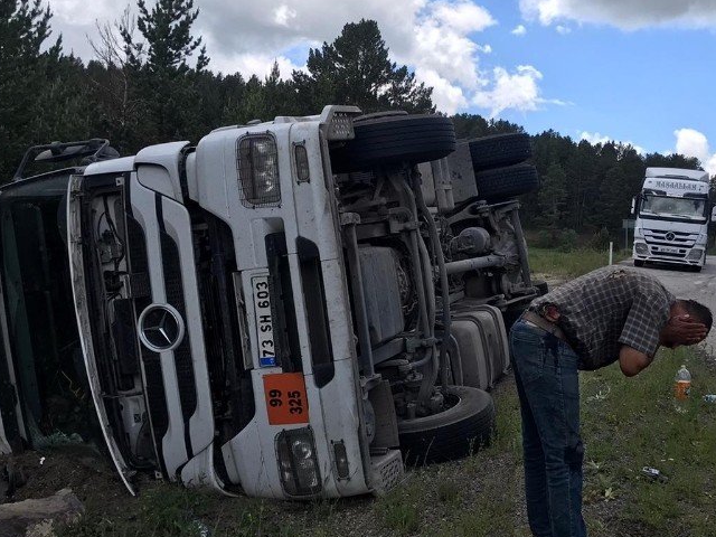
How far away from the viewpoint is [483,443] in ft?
16.2

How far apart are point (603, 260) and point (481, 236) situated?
58.3 ft

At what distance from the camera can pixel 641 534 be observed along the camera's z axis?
3.68m

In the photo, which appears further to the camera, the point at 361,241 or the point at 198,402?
the point at 361,241

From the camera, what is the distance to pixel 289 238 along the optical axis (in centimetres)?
422

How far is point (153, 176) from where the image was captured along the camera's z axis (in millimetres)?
4470

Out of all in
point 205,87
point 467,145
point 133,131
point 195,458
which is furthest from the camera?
point 205,87

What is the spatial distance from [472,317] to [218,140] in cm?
274

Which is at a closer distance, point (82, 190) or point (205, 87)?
point (82, 190)

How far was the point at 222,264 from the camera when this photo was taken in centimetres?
441

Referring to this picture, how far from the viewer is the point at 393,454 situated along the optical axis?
448 centimetres

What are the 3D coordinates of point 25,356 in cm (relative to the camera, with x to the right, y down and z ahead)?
(-196, 52, 506)

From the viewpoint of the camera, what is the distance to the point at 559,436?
3290mm

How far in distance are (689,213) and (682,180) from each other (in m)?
1.04

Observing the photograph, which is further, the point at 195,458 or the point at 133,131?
the point at 133,131

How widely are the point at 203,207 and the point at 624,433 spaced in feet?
9.72

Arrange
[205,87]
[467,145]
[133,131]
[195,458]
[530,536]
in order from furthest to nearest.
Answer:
1. [205,87]
2. [133,131]
3. [467,145]
4. [195,458]
5. [530,536]

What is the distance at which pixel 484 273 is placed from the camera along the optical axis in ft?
24.8

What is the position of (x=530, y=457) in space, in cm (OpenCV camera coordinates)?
(75, 82, 355)

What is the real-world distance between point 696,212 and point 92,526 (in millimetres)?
21064

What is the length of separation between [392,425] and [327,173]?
4.84ft

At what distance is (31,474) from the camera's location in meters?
4.95

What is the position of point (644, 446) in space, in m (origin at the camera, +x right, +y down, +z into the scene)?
(1.71, 1.06, 4.78)
